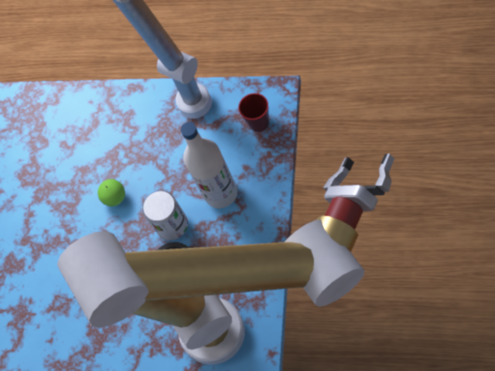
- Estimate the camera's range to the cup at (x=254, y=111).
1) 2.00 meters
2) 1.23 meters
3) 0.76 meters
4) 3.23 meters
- 1
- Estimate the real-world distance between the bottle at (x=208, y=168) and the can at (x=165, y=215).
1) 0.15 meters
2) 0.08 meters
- 1
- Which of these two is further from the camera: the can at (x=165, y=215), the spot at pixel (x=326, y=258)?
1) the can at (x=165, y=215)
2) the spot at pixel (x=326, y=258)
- 1
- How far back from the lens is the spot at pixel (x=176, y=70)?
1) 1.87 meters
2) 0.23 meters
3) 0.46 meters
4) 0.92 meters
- 1
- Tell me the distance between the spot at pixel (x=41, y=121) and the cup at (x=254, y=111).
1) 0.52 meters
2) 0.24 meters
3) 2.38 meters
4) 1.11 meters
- 1
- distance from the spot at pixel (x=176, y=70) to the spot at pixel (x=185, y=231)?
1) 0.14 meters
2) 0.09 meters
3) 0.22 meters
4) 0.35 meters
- 4
